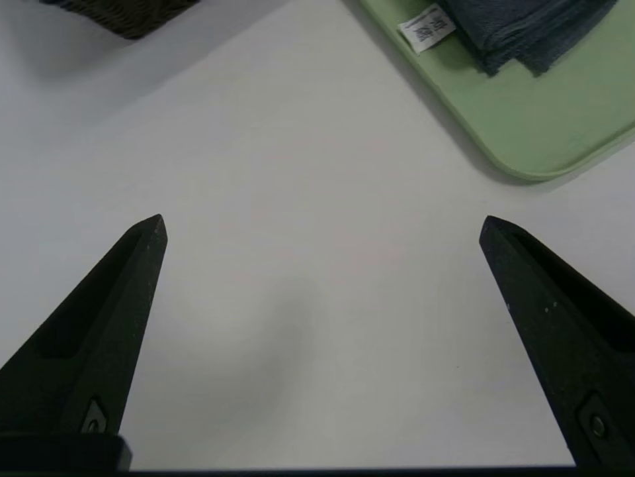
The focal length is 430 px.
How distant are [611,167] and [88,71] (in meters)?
0.39

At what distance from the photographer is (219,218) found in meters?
0.30

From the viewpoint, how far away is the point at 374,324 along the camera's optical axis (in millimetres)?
267

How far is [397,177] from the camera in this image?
28.5 centimetres

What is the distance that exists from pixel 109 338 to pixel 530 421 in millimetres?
241

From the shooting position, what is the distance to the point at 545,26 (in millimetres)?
267

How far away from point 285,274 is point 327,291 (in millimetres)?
30

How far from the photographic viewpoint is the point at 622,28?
28.2 cm

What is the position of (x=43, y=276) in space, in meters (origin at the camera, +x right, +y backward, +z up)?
(-0.208, -0.310, -0.029)

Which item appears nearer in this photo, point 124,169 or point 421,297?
point 421,297

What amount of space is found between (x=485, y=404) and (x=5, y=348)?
0.33 m

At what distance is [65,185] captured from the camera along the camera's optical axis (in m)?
0.33

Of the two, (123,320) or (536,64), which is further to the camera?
(536,64)

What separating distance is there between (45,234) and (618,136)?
0.40 metres

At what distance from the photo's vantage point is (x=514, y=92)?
0.28 meters

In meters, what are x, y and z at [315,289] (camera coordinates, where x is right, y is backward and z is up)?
(-0.002, -0.277, -0.033)

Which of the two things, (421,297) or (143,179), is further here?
(143,179)

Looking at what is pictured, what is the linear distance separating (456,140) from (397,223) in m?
0.07

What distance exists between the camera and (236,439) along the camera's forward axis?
26.3 centimetres

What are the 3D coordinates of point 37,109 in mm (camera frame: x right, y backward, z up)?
(-238, -346, 109)

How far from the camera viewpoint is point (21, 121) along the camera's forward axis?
346mm

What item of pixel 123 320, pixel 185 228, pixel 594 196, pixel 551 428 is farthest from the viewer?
pixel 185 228

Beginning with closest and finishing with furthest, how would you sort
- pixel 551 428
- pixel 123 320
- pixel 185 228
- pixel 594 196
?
pixel 123 320 → pixel 551 428 → pixel 594 196 → pixel 185 228
